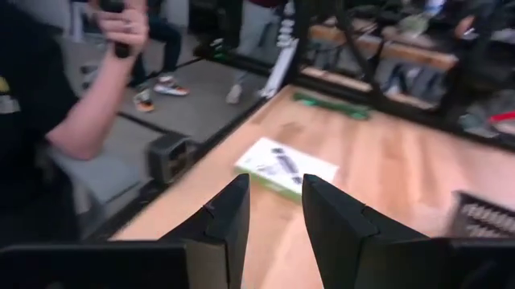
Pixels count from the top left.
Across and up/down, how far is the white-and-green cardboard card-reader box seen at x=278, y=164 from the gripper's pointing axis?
1.7 centimeters to the right, 9.4 centimeters down
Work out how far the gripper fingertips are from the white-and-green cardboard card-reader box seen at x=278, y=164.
roughly 23.6 centimeters
